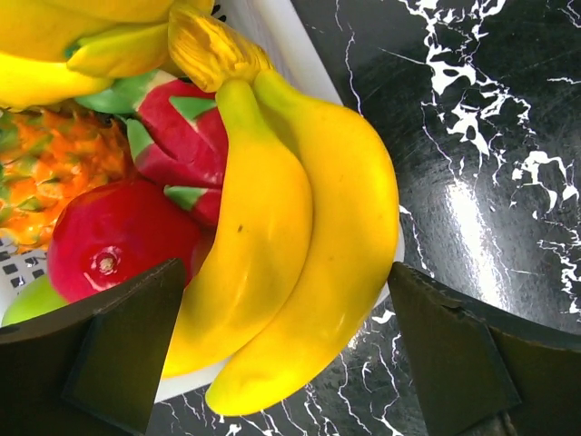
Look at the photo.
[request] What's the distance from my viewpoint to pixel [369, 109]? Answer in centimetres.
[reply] Around 25.4 centimetres
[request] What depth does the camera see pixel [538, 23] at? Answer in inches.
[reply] Around 8.7 inches
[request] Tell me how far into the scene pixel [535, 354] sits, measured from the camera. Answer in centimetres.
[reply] Around 6.0 centimetres
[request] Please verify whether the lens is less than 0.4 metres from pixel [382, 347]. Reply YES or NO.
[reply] YES
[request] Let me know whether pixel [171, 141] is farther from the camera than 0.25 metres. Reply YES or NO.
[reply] NO
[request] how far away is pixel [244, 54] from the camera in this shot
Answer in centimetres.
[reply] Around 15.2 centimetres
